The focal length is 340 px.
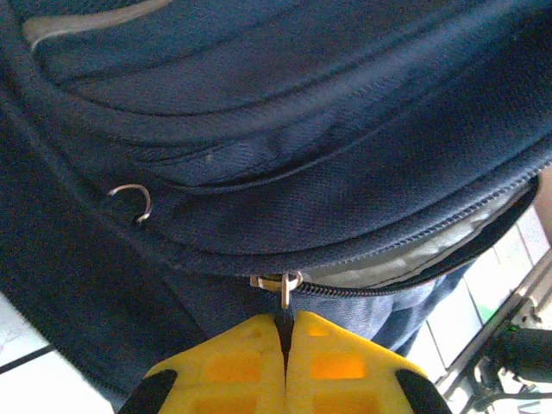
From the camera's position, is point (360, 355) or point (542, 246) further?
point (542, 246)

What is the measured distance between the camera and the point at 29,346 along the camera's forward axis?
7.39 inches

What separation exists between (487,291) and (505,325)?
4.7 centimetres

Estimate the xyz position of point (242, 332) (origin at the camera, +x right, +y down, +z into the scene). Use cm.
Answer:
(-0.7, 2.9, 7.9)

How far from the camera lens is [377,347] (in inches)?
2.85

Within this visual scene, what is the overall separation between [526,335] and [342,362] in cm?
47.2

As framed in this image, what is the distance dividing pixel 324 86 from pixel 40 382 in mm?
215

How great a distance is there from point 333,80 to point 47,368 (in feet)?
0.703

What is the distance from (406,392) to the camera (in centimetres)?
5.7

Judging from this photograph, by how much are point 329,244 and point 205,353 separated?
4.0 cm

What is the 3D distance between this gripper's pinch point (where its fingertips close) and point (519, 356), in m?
0.454

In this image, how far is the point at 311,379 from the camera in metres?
0.061

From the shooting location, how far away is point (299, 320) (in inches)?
3.33

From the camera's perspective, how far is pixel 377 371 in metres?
0.063

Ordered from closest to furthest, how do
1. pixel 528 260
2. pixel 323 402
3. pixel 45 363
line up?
pixel 323 402, pixel 45 363, pixel 528 260

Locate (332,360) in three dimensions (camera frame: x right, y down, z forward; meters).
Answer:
(0.012, 0.031, 0.071)

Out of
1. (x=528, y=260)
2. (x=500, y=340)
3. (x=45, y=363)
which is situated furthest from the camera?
(x=528, y=260)

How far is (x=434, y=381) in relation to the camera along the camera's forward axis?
1.175 feet

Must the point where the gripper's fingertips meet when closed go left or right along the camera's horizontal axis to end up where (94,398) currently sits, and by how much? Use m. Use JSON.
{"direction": "left", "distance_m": 0.107}

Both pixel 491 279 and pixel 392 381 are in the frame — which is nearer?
pixel 392 381

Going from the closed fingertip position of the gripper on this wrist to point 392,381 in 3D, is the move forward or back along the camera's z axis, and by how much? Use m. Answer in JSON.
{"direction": "back", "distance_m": 0.034}

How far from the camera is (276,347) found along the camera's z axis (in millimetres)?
71

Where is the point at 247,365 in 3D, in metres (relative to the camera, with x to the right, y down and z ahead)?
(-0.006, 0.033, 0.071)

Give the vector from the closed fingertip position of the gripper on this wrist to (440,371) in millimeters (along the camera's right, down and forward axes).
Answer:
(179, 142, 273)

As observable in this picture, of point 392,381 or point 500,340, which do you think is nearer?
point 392,381

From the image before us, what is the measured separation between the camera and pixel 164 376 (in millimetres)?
61

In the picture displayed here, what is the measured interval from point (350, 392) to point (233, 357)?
0.025m
